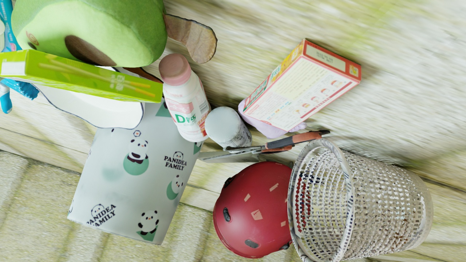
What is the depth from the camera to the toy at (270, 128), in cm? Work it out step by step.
Edges: (239, 103), (304, 128)
True span parallel to the image plane: about 11.2 cm
Span in pixels = sqrt((304 - 239)^2 + (128 - 103)^2) = 70 px
Focal length: about 330 px
Depth = focal length * true span / span in pixels = 330 * 11.2 / 70 = 52.8 cm
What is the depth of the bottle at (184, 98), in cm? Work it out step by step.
Edges: (170, 54), (200, 141)
True span parallel to the image plane: about 14.5 cm
Span in pixels = sqrt((200 - 170)^2 + (141 - 54)^2) = 92 px
Depth = focal length * true span / span in pixels = 330 * 14.5 / 92 = 52.0 cm
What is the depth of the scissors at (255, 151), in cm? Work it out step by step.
Edges: (197, 158), (329, 133)
True span parallel to the image plane: about 23.4 cm
Span in pixels = sqrt((329 - 197)^2 + (158 - 133)^2) = 134 px
Depth = focal length * true span / span in pixels = 330 * 23.4 / 134 = 57.6 cm
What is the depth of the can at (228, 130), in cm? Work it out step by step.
Edges: (206, 132), (250, 132)
True span parallel to the image plane: about 7.7 cm
Span in pixels = 250 - 206 = 44 px
Depth = focal length * true span / span in pixels = 330 * 7.7 / 44 = 57.8 cm
